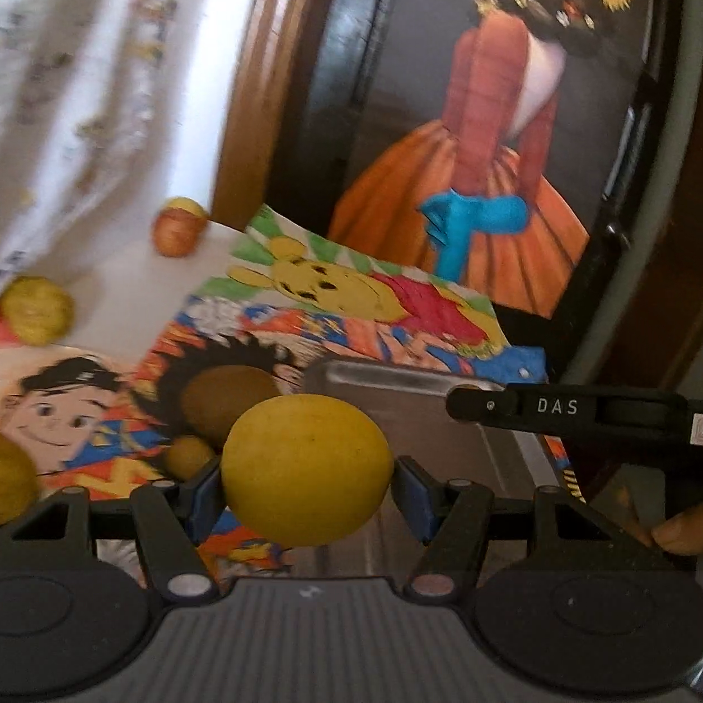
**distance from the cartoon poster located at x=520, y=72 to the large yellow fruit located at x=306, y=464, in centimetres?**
Around 88.7 cm, point to point.

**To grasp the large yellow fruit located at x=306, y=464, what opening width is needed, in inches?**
2.1 in, roughly.

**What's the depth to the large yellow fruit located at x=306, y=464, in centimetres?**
11.8 cm, roughly.

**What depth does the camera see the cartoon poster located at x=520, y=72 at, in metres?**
I'd estimate 0.600 m.

